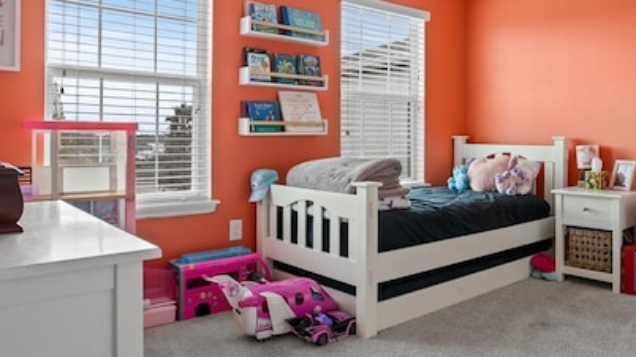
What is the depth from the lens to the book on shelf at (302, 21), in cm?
369.2
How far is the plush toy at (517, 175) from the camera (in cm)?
407.0
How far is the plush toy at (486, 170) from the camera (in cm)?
428.5
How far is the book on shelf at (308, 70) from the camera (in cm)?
378.3
